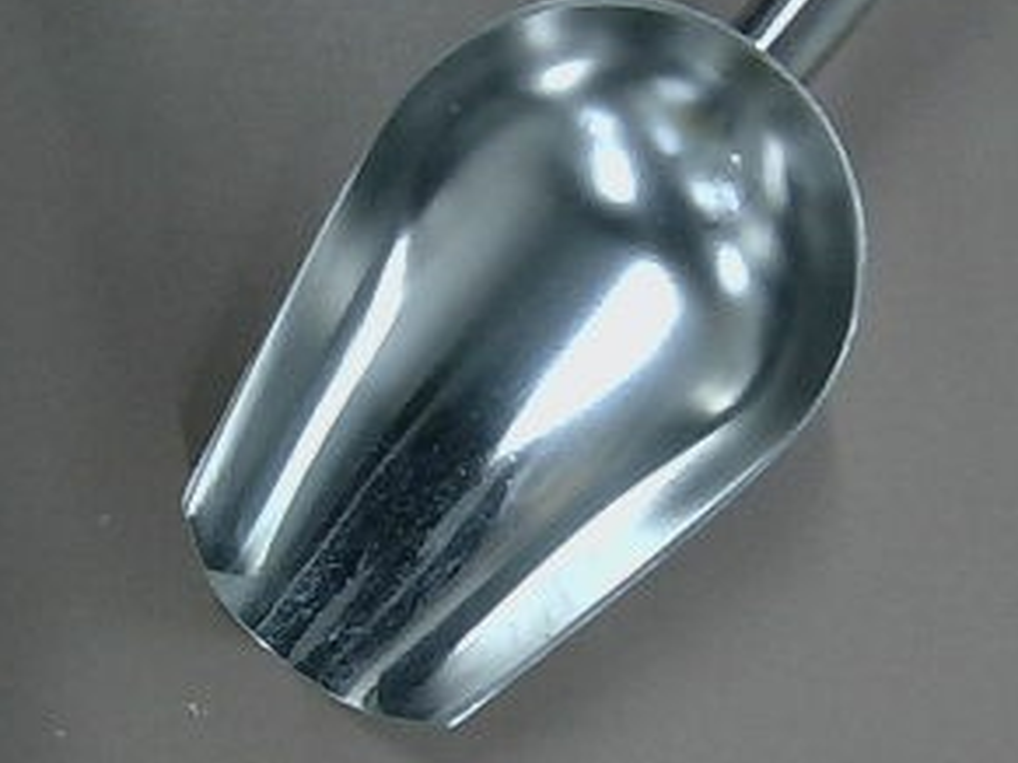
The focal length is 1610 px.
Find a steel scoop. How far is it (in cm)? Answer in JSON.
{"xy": [515, 355], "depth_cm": 31.6}
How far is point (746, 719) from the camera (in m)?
0.341
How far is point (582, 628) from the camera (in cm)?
33.8
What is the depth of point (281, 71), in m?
0.336
